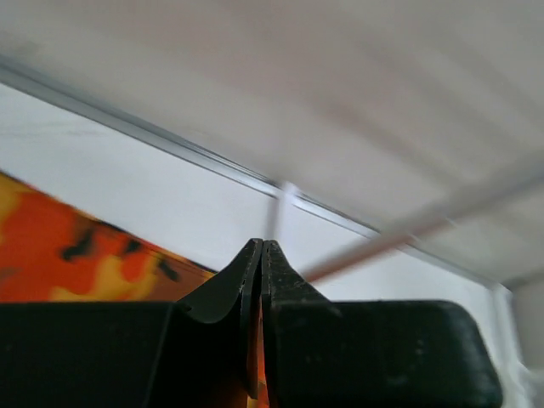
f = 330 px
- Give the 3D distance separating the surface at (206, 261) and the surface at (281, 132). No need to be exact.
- about 22 cm
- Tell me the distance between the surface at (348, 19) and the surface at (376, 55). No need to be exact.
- about 6 cm
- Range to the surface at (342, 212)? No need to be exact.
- about 64 cm
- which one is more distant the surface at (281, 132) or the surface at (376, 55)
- the surface at (281, 132)
